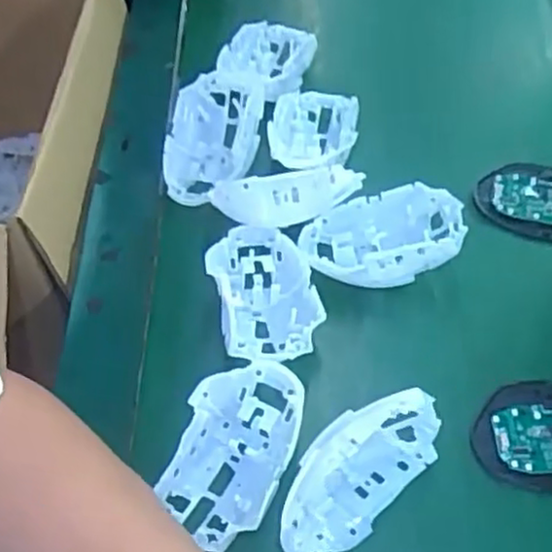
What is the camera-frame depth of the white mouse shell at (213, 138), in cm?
56.1
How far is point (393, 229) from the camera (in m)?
0.49
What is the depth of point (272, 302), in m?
0.47
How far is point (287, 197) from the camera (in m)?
0.50
